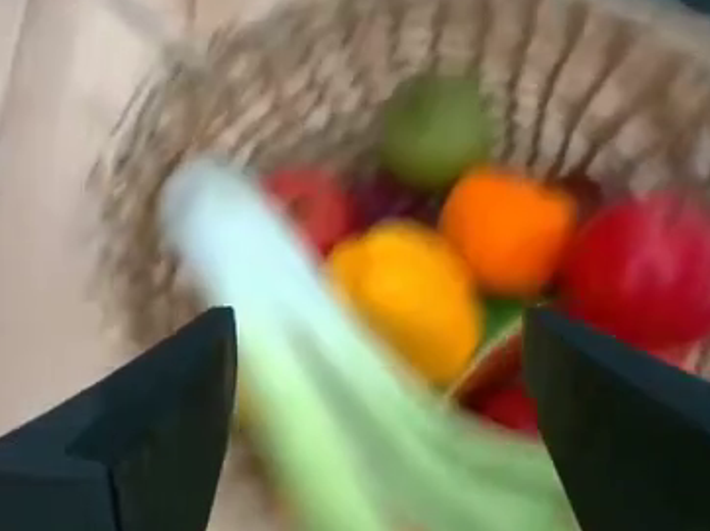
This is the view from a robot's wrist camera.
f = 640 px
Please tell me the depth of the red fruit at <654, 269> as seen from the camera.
30.1 cm
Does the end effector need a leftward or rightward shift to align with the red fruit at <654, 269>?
Right
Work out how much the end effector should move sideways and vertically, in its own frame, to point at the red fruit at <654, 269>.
Right by 14.2 cm, then down by 7.1 cm
